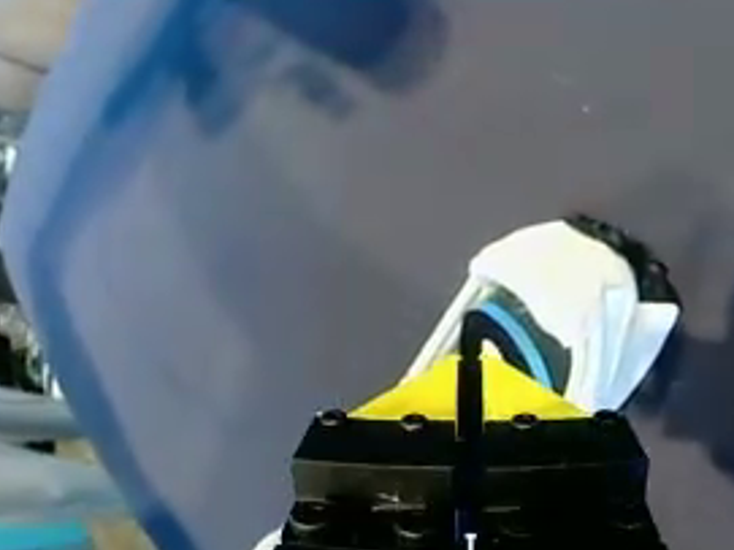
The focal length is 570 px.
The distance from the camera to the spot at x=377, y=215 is 365mm.
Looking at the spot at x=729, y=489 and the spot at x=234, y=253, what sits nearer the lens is the spot at x=729, y=489.
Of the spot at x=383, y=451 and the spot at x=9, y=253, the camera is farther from the spot at x=9, y=253.
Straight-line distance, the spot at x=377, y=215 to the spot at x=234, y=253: 137mm.
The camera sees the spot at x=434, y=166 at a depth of 341mm.
